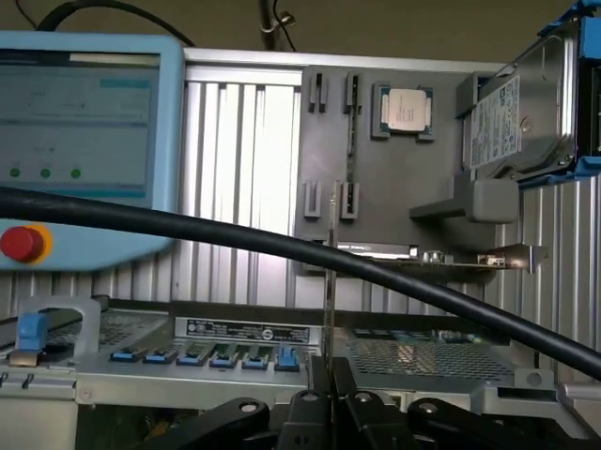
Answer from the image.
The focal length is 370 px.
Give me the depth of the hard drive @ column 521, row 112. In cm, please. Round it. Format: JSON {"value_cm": 28}
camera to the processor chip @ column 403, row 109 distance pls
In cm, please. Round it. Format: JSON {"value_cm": 37}
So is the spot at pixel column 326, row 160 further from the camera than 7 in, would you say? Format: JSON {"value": true}
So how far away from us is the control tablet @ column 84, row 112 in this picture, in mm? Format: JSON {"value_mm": 350}
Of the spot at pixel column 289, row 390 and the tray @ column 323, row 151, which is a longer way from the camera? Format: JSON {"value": "tray @ column 323, row 151"}
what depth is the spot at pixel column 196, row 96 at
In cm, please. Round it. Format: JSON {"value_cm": 39}
